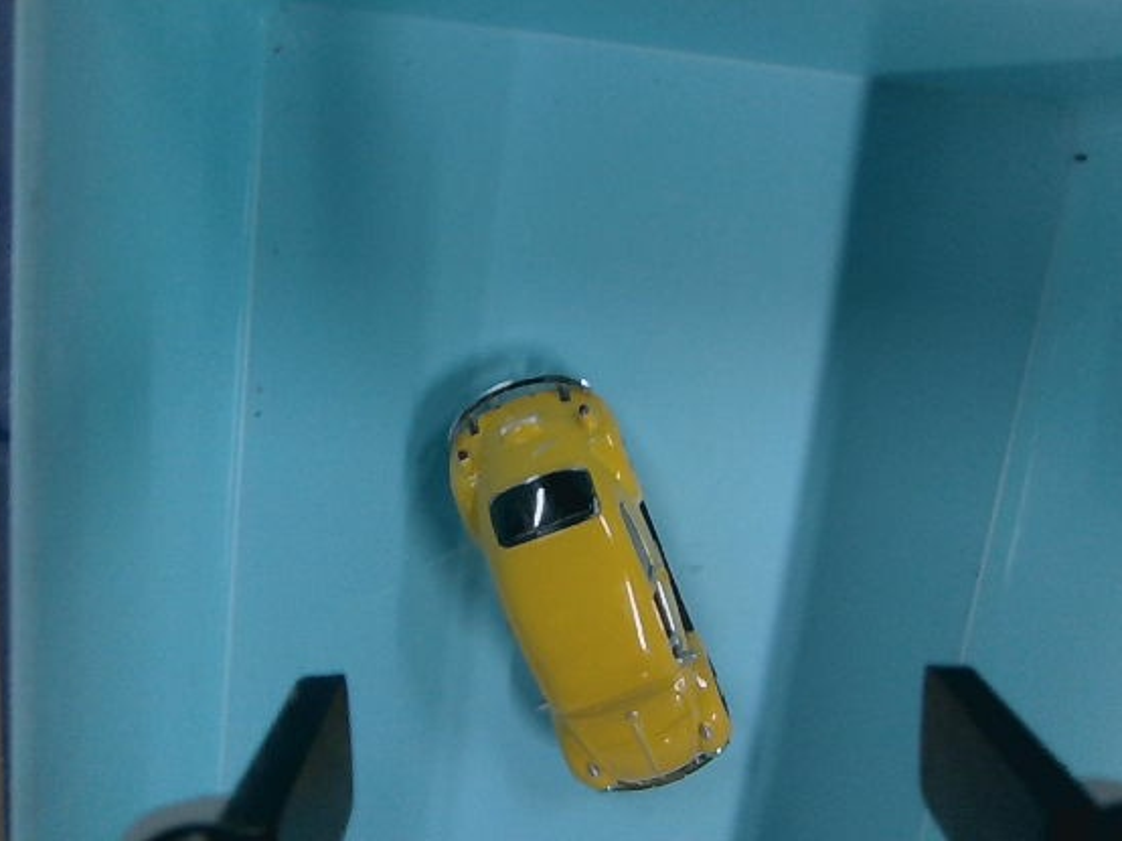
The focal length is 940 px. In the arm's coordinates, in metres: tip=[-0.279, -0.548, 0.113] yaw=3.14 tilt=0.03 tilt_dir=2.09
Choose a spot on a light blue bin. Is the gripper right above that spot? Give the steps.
Light blue bin: pixel (841, 187)
Going straight down, the gripper lands at: (603, 553)
Offset right in the image ≈ 0.069 m
Offset up in the image ≈ 0.091 m
Image right, in the arm's axes = (cos(yaw), sin(yaw)) = (cos(3.14), sin(3.14)) = (-1.000, 0.002)
Image up, in the arm's axes = (-sin(yaw), cos(yaw)) = (-0.002, -1.000)
Move = offset right × image right + offset up × image up = 0.069 × (-1.000, 0.002) + 0.091 × (-0.002, -1.000) = (-0.069, -0.091) m
New position = tip + move = (-0.279, -0.548) + (-0.069, -0.091) = (-0.348, -0.639) m
Length of the move = √((-0.069)² + (-0.091)²) = 0.114 m
Lined up (within 0.02 m)? 0.114 ≥ 0.02, so no
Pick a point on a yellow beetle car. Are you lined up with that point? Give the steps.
Yellow beetle car: pixel (543, 481)
Going straight down, the gripper lands at: (603, 553)
Offset right in the image ≈ -0.015 m
Offset up in the image ≈ 0.017 m
Image right, in the arm's axes = (cos(yaw), sin(yaw)) = (cos(3.14), sin(3.14)) = (-1.000, 0.002)
Image up, in the arm's axes = (-sin(yaw), cos(yaw)) = (-0.002, -1.000)
Move = offset right × image right + offset up × image up = -0.015 × (-1.000, 0.002) + 0.017 × (-0.002, -1.000) = (0.015, -0.017) m
New position = tip + move = (-0.279, -0.548) + (0.015, -0.017) = (-0.264, -0.565) m
Length of the move = √(0.015² + (-0.017)²) = 0.023 m
Lined up (within 0.02 m)? 0.023 ≥ 0.02, so no
